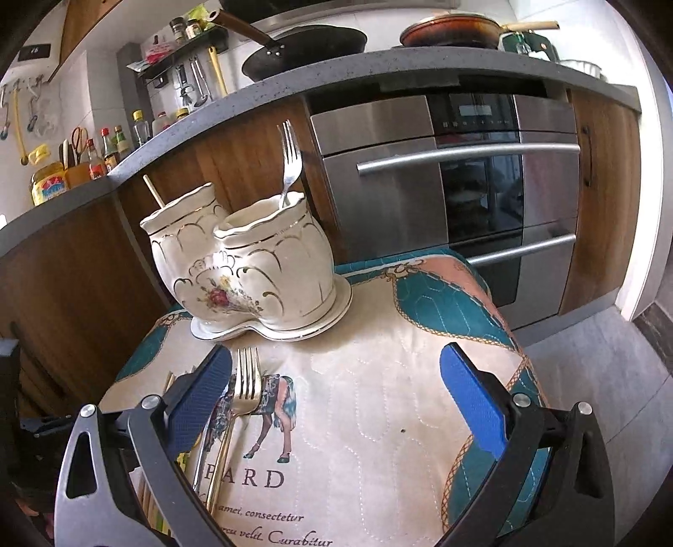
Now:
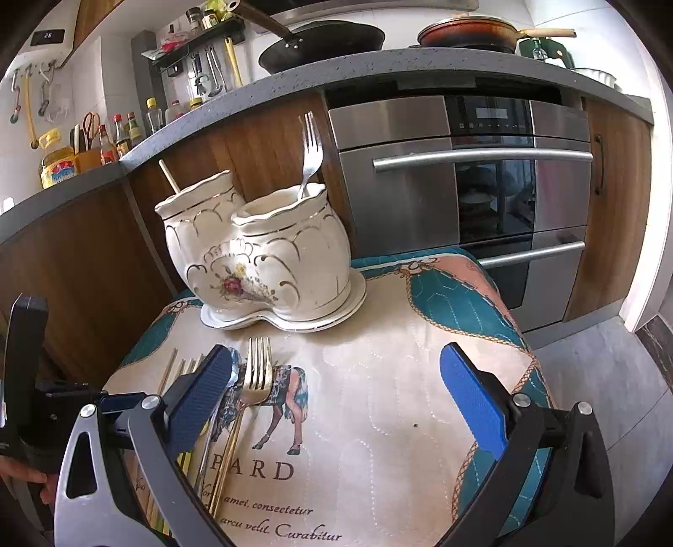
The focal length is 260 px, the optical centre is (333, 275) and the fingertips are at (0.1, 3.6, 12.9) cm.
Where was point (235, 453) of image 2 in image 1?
[228, 463]
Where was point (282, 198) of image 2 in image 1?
[263, 208]
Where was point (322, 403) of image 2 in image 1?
[310, 411]
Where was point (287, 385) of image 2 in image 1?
[275, 394]
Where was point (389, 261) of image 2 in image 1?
[375, 266]
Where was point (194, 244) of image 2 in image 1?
[179, 258]
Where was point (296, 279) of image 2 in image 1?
[279, 289]
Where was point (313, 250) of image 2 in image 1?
[295, 259]
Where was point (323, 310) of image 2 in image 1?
[308, 318]
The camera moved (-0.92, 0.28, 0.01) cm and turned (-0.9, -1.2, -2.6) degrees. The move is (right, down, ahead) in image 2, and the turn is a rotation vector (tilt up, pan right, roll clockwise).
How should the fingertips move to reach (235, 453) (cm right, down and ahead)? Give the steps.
Match in image 1: (228, 463)
Lens distortion: too large to triangulate
Estimated depth ~ 13.7 cm
Right of the camera ~ -6.7 cm
Down from the camera ~ 12.2 cm
Offset = (right, down, depth) - fingertips = (-6.7, 12.2, 13.7) - (0.1, 3.6, 12.9) = (-6.8, 8.6, 0.8) cm
Is that point where the fingertips would close? no
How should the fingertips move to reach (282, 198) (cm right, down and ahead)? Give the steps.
Match in image 1: (263, 208)
Lens distortion: small
With the camera's turn undone = (263, 208) rotated by (0.9, 1.2, 2.6) degrees = (272, 201)
Shift in x = 272 - 282 = -10 px
Pixels from centre = 272 - 333 = -61 px
Depth = (focal length * move right - pixels from centre * move ahead) / shift = (260 * (-0.92) - (-61) * 0.01) / (-10) = (-239.2 - (-0.61)) / (-10) = -238.59 / (-10) = 23.9 cm
Right of the camera ~ -4.9 cm
Down from the camera ~ -7.4 cm
Offset = (right, down, depth) - fingertips = (-4.9, -7.4, 23.9) - (0.1, 3.6, 12.9) = (-5.0, -11.0, 11.0) cm
Is that point where the fingertips would close? no
